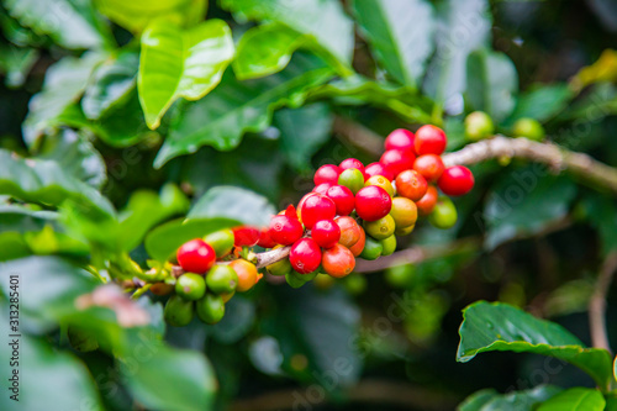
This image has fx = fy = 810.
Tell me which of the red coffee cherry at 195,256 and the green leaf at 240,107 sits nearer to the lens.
the red coffee cherry
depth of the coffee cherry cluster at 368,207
about 300 mm
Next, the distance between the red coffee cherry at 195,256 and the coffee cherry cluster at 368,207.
about 66 mm
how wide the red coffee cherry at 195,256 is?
about 14 mm
